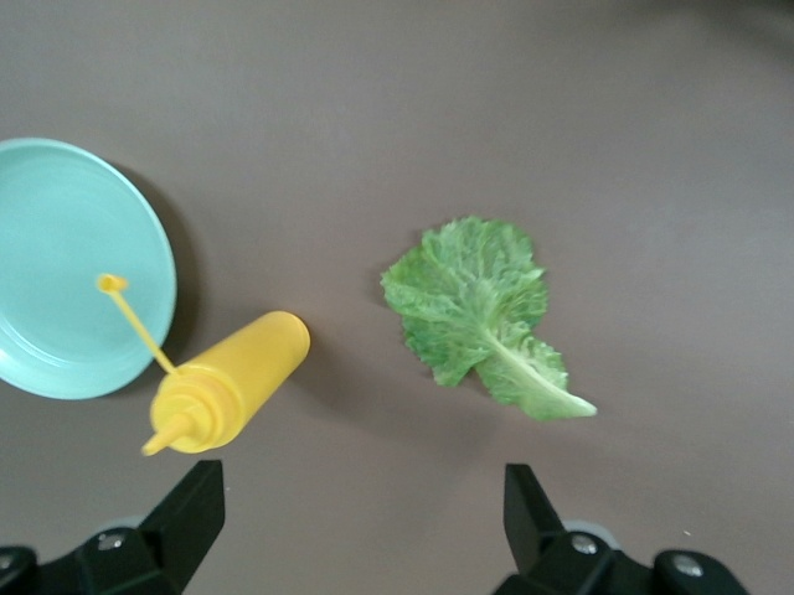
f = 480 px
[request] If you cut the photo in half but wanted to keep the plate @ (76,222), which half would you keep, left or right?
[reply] left
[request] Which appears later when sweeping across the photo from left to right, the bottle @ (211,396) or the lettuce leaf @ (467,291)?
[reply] the lettuce leaf
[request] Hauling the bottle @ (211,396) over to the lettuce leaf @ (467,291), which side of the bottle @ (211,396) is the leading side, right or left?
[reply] right
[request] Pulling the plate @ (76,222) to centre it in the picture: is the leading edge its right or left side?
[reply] right
